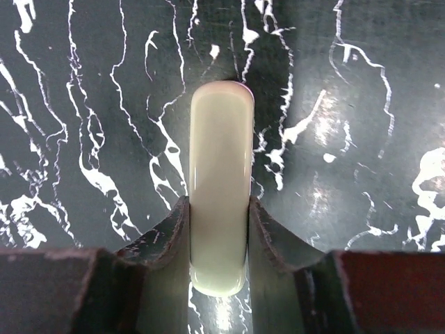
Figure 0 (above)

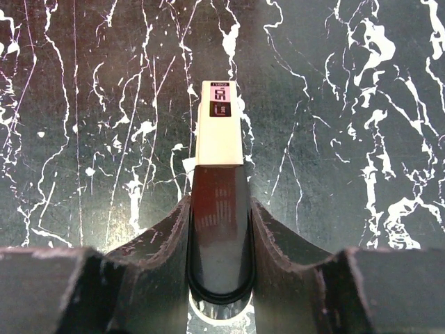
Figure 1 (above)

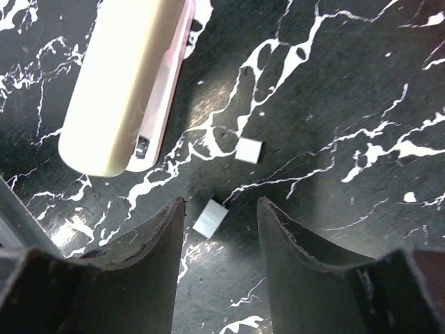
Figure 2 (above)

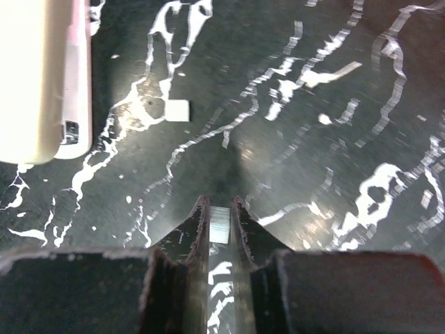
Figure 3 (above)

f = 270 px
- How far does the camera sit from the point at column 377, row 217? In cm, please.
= 18.3
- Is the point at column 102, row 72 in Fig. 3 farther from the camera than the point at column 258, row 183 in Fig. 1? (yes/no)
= No.
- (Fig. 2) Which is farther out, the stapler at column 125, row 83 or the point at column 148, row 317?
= stapler at column 125, row 83
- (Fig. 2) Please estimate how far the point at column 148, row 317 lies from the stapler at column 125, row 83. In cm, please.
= 8.9
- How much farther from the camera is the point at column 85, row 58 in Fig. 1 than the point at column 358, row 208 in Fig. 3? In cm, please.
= 3.7
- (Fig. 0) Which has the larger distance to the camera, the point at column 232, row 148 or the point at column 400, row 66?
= point at column 400, row 66
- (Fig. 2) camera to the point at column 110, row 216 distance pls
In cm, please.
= 17.7
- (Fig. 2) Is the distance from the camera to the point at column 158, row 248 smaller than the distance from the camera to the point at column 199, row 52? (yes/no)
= Yes.
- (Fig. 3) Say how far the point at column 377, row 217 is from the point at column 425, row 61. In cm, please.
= 10.3
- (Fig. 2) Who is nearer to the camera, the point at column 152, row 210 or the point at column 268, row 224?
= point at column 268, row 224
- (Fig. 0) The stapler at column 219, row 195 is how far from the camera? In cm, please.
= 12.3
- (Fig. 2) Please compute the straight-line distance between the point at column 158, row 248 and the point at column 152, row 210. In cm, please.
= 8.8
